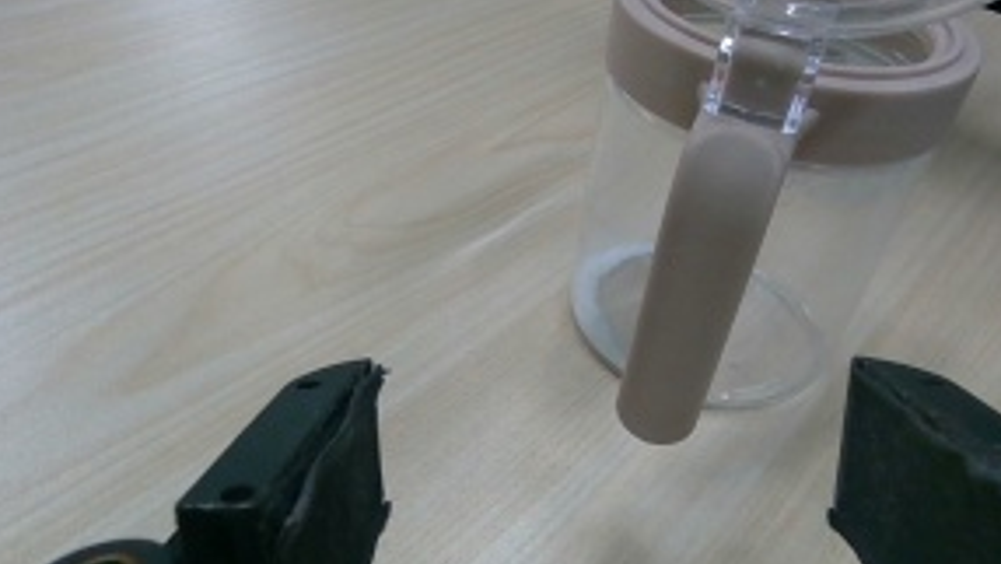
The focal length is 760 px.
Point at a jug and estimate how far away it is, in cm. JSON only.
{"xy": [792, 61], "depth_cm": 12.4}
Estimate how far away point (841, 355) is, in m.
0.23
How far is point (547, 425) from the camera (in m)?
0.19
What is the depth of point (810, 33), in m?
0.12
